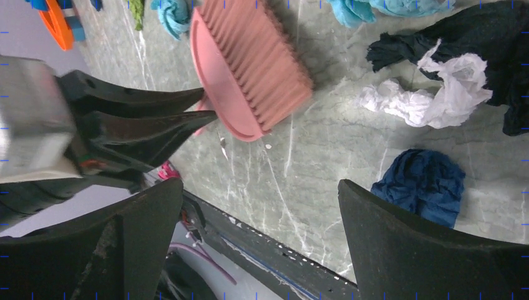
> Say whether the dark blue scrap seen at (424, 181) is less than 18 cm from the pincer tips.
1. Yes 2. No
1
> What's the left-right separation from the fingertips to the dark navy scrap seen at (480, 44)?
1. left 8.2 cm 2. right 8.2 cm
2
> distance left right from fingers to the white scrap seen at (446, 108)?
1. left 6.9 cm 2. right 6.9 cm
2
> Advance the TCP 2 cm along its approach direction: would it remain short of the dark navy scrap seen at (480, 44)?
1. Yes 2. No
2
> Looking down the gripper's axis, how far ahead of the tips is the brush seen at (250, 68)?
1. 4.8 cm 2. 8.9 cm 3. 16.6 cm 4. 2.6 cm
2
